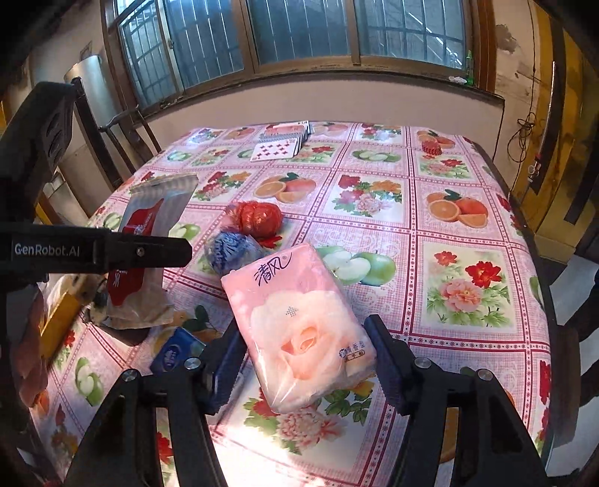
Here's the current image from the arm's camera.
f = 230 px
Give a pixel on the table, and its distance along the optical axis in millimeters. (468, 337), 146mm
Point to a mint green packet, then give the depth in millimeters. I don't see any mint green packet in this image.
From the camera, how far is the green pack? I can't tell, because I don't see any green pack.
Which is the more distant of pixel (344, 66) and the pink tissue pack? Pixel (344, 66) is more distant.
